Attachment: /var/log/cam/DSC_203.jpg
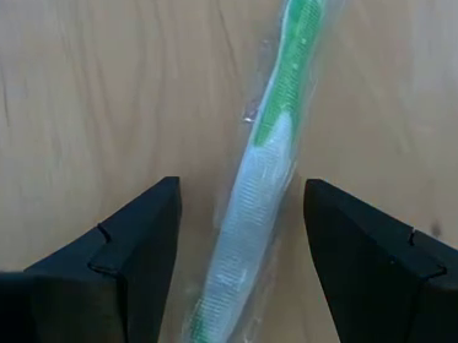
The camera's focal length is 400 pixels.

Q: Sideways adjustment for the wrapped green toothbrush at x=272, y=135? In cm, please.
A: 0.9 centimeters right or so.
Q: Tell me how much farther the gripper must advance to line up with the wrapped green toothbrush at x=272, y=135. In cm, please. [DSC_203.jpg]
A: 0.9 centimeters from the fingertips.
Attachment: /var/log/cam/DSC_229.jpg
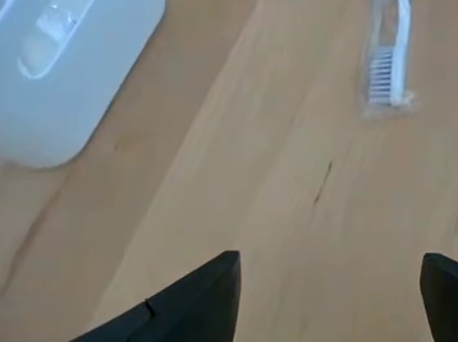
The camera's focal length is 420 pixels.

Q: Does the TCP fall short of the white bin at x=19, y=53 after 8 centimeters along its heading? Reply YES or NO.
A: NO
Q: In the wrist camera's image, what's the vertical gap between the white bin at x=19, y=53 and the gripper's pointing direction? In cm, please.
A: Offset is 5.4 centimeters up.
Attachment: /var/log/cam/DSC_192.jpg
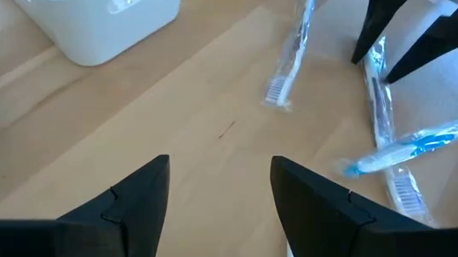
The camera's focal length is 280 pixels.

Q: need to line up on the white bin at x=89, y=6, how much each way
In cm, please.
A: Move the gripper 8.1 centimeters left and 6.4 centimeters up.
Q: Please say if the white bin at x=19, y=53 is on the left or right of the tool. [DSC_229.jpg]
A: Hmm, left.
